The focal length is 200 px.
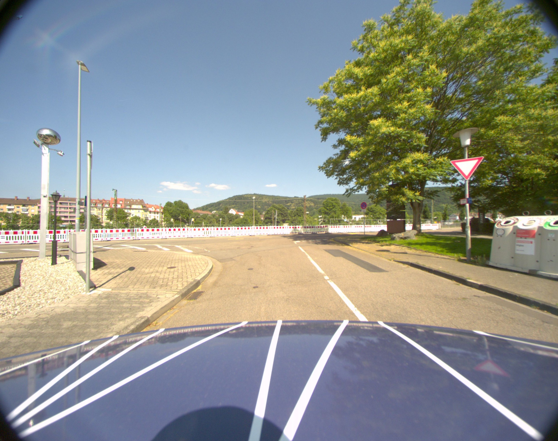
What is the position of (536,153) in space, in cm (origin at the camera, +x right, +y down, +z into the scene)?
(1173, -315, 895)

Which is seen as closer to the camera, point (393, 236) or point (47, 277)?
point (47, 277)

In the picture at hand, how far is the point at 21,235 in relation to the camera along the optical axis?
14285 mm

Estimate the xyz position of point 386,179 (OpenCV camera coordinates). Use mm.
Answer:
(5594, -2299, 10351)

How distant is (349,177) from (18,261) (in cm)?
1866

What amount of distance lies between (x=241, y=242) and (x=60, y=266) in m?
10.3

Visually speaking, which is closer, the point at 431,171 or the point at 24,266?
the point at 24,266

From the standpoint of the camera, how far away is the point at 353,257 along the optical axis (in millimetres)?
9394

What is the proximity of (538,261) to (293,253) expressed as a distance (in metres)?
8.00

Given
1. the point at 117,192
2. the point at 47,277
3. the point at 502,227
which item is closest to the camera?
the point at 47,277

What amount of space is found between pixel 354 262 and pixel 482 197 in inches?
855

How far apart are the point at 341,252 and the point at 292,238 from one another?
9882 mm

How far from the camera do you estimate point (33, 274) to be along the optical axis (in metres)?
5.62

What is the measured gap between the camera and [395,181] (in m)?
10.6

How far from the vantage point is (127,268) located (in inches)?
274

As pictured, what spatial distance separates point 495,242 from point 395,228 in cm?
1096

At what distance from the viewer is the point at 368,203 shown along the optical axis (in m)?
15.8

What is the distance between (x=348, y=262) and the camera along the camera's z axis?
320 inches

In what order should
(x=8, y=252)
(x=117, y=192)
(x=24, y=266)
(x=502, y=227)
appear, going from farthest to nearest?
(x=117, y=192) → (x=8, y=252) → (x=24, y=266) → (x=502, y=227)

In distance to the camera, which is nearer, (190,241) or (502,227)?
(502,227)

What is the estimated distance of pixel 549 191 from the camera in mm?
7588

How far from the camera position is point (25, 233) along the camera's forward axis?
567 inches

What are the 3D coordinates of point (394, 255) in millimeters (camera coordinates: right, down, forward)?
(5535, 1573, 9451)
